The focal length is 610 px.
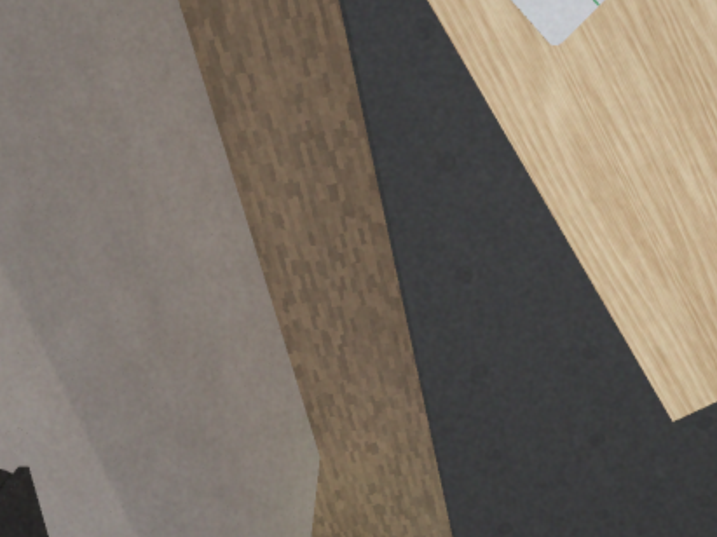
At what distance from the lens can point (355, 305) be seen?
4.097ft

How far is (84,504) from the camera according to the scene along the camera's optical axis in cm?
51.2

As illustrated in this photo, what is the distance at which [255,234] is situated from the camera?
3.901ft

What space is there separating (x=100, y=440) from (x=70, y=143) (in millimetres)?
287

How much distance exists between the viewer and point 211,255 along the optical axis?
94.4 centimetres

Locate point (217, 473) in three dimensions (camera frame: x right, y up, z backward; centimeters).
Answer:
(-18.6, -27.0, -80.2)

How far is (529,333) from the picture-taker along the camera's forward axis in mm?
284

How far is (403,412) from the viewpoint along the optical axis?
1.355 m

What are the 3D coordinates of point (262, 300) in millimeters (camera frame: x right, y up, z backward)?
(-185, -63, -1180)

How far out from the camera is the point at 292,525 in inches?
42.93

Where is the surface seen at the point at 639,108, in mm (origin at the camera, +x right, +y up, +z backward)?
(110, 62, -241)

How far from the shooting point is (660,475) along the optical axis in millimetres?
316

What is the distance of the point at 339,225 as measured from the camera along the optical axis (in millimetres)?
1178
